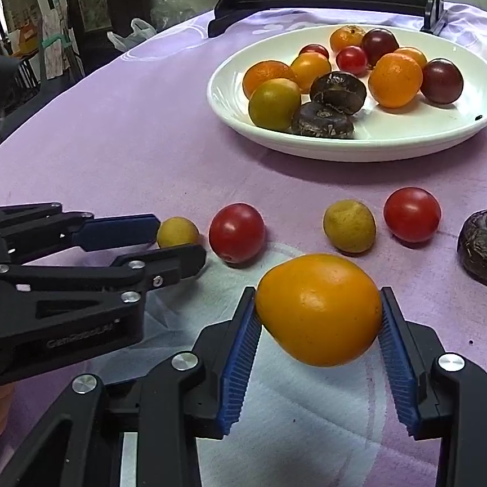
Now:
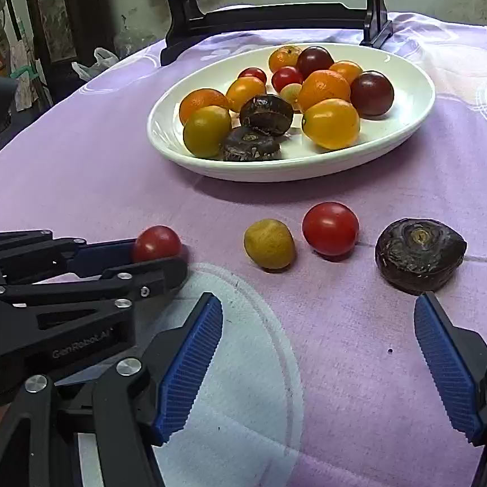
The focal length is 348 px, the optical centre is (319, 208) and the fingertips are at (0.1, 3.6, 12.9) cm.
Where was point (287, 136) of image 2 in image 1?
[358, 117]
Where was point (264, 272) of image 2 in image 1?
[342, 255]
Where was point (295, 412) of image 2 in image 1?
[377, 403]
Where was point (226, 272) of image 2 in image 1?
[300, 253]
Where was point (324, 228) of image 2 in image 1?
[408, 214]
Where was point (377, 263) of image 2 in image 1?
[459, 253]
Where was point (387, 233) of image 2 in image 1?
[472, 224]
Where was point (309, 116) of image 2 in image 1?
[383, 99]
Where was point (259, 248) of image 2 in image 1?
[342, 229]
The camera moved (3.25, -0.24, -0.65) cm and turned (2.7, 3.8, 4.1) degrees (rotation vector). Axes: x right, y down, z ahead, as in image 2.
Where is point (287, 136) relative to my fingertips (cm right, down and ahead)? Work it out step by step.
Match in image 1: (358, 117)
Lens distortion: small
With the camera's turn undone = (358, 117) rotated by (-2.7, -3.8, -4.1) degrees = (329, 133)
Parallax in x = 329 - 287 = 42 px
Pixels from centre = 329 - 319 = 10 px
Depth = (focal length × move right - pixels from centre × move ahead) / parallax = (348 × 3.25 - 10 × (-0.65)) / 42 = (1131 - (-6.5)) / 42 = 1137.5 / 42 = 27.1 cm
Right of the camera = (x - centre x) × depth / focal length = (287 - 319) × 27.1 / 348 = -2.5 cm
Down from the camera = (y - centre y) × depth / focal length = (136 - 208) × 27.1 / 348 = -5.6 cm
Offset = (right, down, depth) - fingertips = (-2.5, -5.6, 27.1) - (0.1, 3.6, 12.9) = (-2.6, -9.2, 14.2) cm
Is that point where the fingertips would close? no
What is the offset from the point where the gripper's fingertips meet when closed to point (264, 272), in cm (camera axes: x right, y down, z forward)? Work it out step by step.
Match in image 1: (342, 255)
Lens distortion: small
With the camera's turn undone = (342, 255) rotated by (-2.7, -3.8, -4.1) degrees = (323, 271)
Parallax in x = 323 - 264 = 59 px
Pixels from centre = 323 - 319 = 4 px
Depth = (focal length × move right - pixels from centre × move ahead) / parallax = (348 × 3.25 - 4 × (-0.65)) / 59 = (1131 - (-2.6)) / 59 = 1133.6 / 59 = 19.2 cm
Right of the camera = (x - centre x) × depth / focal length = (264 - 319) × 19.2 / 348 = -3.0 cm
Down from the camera = (y - centre y) × depth / focal length = (272 - 208) × 19.2 / 348 = 3.5 cm
Offset = (right, down, depth) - fingertips = (-3.0, 3.5, 19.2) - (0.1, 3.6, 12.9) = (-3.1, -0.1, 6.3) cm
Is that point where the fingertips would close? no
